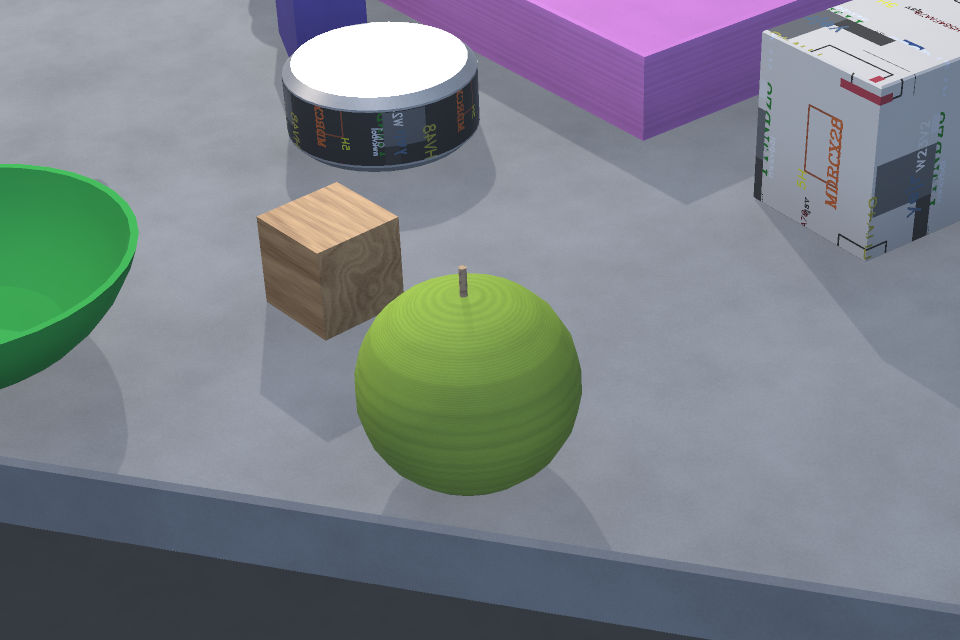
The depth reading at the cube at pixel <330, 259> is 64 centimeters.
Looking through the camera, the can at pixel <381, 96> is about 75 centimeters away.
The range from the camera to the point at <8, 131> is 81 centimeters.
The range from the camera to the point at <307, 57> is 78 centimeters.
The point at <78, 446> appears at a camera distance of 61 centimeters.
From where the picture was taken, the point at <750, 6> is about 89 centimeters away.
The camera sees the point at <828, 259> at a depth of 69 centimeters.
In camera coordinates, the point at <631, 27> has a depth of 87 centimeters.
